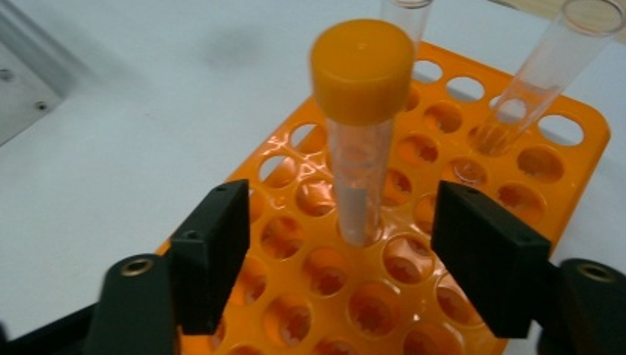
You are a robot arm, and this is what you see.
1. whats closer to the camera the spot at x=303, y=155 or the spot at x=53, y=29
spot at x=303, y=155
2. If you measured straight from the spot at x=358, y=205 to the spot at x=181, y=246 with a ruler, what would you get? Use centimeters. No need to be exact. Just the number.
6
3. Depth of the spot at x=600, y=257 from the viewer? Use centimeters. No need to be exact. Just the number.
16
4. Let me know the depth of the spot at x=358, y=205. Use centimeters. No need to be exact. Just the number.
10
5. What's the as-the-crow-flies distance from the spot at x=53, y=29 to the spot at x=303, y=155? Use centimeters. No need to be exact. Just the number.
32
6. Need depth of the spot at x=181, y=246 from the camera. Use centimeters. No need to be exact. Just the number.
6
7. Looking at this photo, is the spot at x=520, y=278 or the spot at x=508, y=199 farther from where the picture was taken?
spot at x=508, y=199
